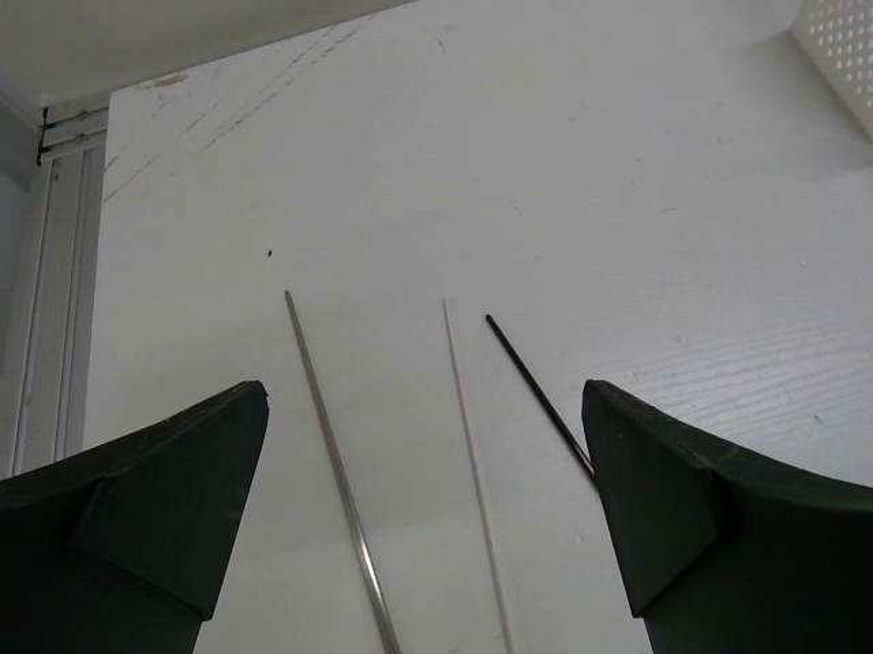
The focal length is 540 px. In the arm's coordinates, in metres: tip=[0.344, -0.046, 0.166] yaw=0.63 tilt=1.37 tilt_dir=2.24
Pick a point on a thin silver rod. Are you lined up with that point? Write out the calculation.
Thin silver rod: at (368, 568)
Where the gripper would land if lowered straight down: (473, 495)
Offset right in the picture ~ -0.056 m
Offset up in the picture ~ -0.036 m
Picture right, in the arm's axes = (cos(yaw), sin(yaw)) = (cos(0.63), sin(0.63)) = (0.808, 0.589)
Picture up, in the arm's axes = (-sin(yaw), cos(yaw)) = (-0.589, 0.808)
Move = offset right * picture right + offset up * picture up = -0.056 * (0.808, 0.589) + (-0.036) * (-0.589, 0.808) = (-0.024, -0.062) m
Target = tip + move = (0.344, -0.046) + (-0.024, -0.062) = (0.320, -0.108) m
Distance to move = sqrt((-0.024)**2 + (-0.062)**2) = 0.066 m
Lined up (within 0.02 m)? 0.066 >= 0.02, so no
